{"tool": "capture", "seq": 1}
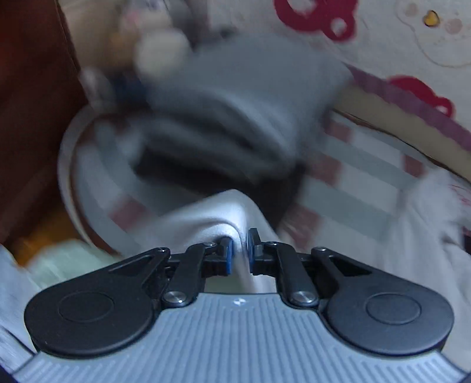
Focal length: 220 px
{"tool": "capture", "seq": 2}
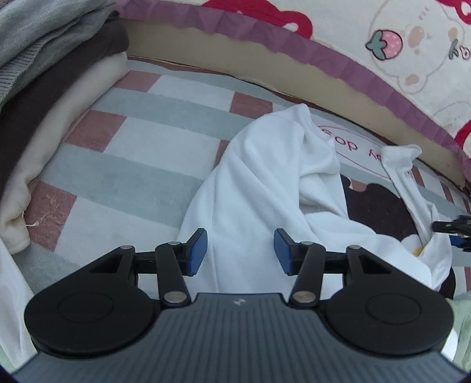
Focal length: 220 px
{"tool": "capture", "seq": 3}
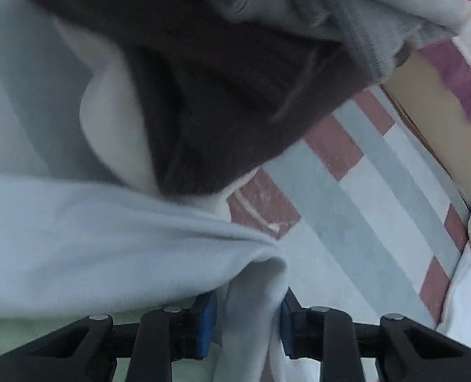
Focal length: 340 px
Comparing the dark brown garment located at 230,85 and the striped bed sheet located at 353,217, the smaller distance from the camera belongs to the dark brown garment.
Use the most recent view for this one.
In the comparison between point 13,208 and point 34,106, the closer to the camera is point 13,208.
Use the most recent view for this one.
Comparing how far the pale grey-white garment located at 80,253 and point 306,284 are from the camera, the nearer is the pale grey-white garment located at 80,253.
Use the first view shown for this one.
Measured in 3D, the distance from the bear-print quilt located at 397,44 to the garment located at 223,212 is 0.476 m.
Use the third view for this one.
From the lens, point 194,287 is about 0.125 m away.
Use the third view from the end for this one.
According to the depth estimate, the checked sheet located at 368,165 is 0.390 m from the camera.
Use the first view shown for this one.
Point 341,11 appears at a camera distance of 0.323 m.
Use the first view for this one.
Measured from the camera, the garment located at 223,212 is 0.147 m away.
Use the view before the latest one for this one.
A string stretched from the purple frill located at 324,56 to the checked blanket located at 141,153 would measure 0.336 m.
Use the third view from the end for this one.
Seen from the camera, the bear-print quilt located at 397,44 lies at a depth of 0.298 m.
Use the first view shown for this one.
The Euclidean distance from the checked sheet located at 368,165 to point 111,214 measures 0.488 m.
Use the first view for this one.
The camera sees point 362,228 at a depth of 0.307 m.
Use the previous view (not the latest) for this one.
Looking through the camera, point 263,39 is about 0.324 m away.
